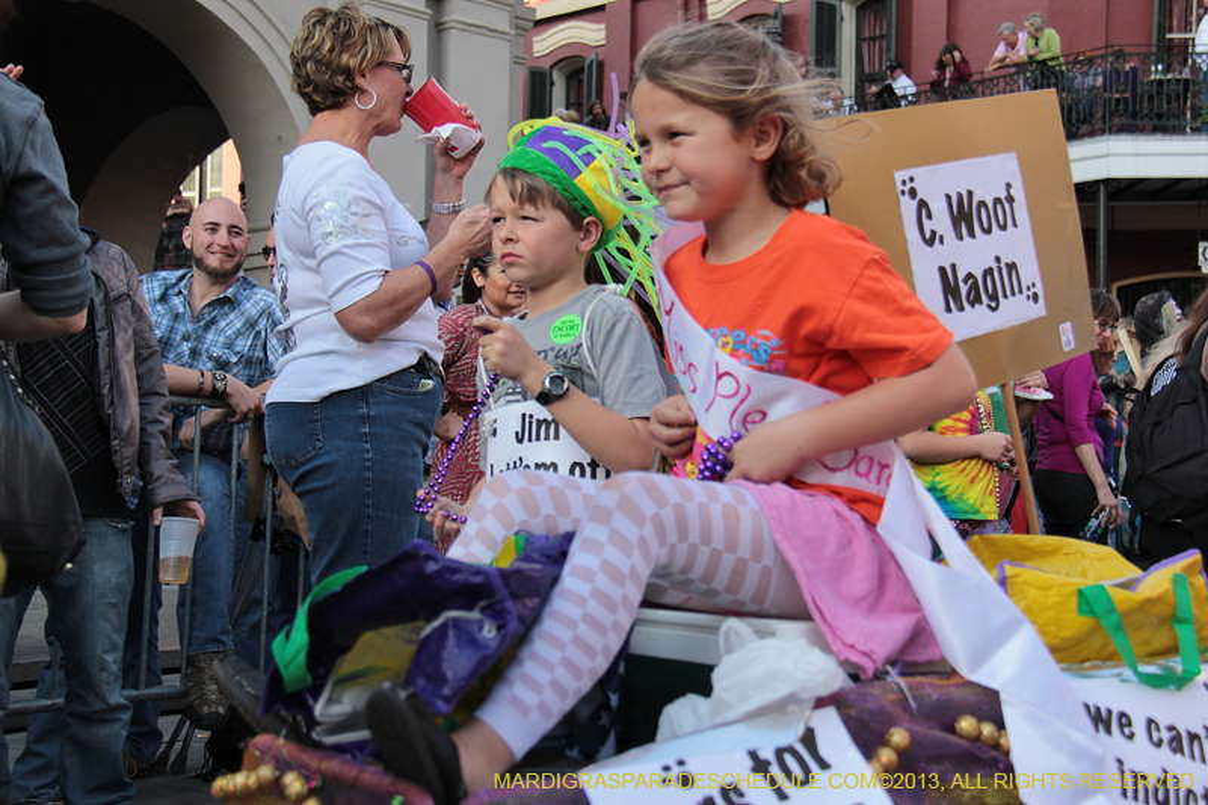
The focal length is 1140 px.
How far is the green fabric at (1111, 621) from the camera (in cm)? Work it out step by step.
Edge pixels: (1077, 613), (1193, 613)
Physical size: about 21.5 cm
Size in the image = 1193 - 1077 = 116 px
Depth = focal length * physical size / size in the image = 1140 * 21.5 / 116 = 211.3 cm
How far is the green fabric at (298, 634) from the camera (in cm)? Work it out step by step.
Edge pixels: (350, 567), (290, 693)
Physical size: about 20.0 cm
Size in the image = sqrt((350 - 290)^2 + (693 - 567)^2) = 140 px
Depth = focal length * physical size / size in the image = 1140 * 20.0 / 140 = 162.9 cm
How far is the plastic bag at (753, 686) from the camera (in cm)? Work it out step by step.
Edge pixels: (657, 728), (850, 679)
Physical size: about 30.2 cm
Size in the image = sqrt((850 - 657)^2 + (728 - 679)^2) = 199 px
Depth = focal length * physical size / size in the image = 1140 * 30.2 / 199 = 173.0 cm
